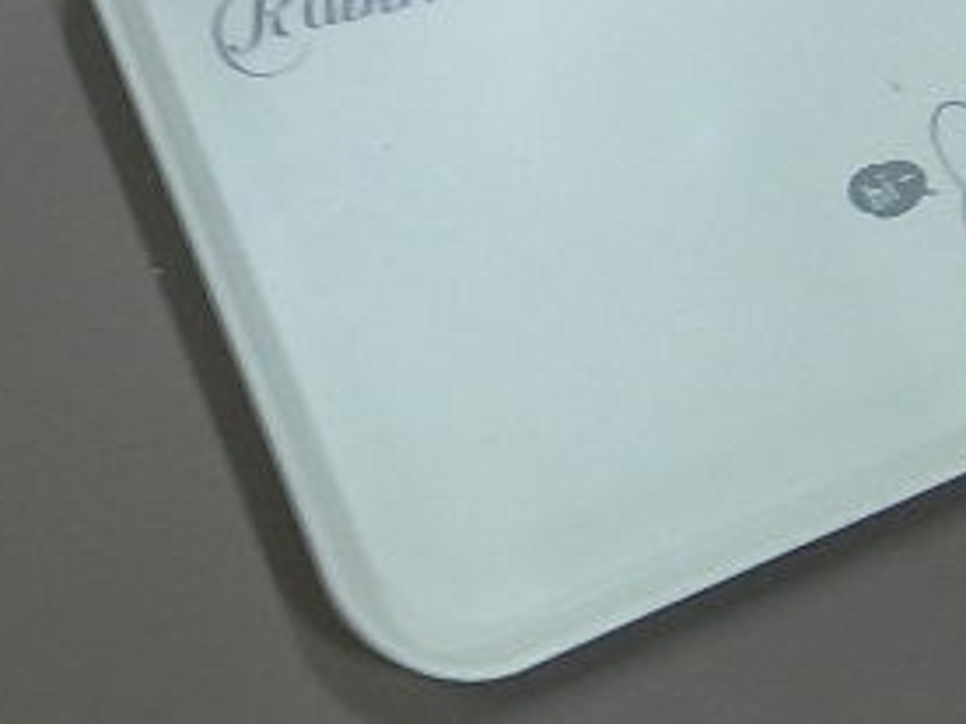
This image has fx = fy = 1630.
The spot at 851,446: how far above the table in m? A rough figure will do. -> 0.00 m
